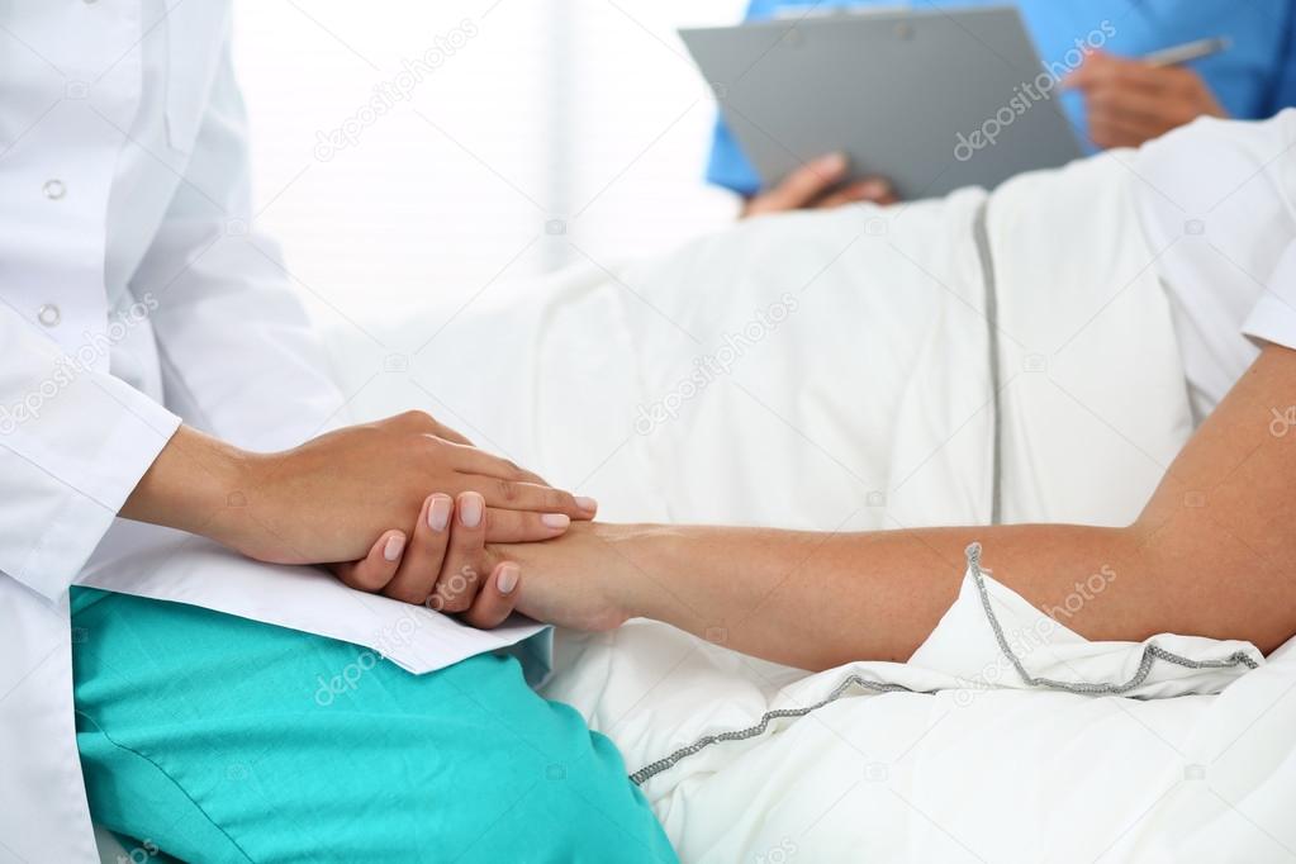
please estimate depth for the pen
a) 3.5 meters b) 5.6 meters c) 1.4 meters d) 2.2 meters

c

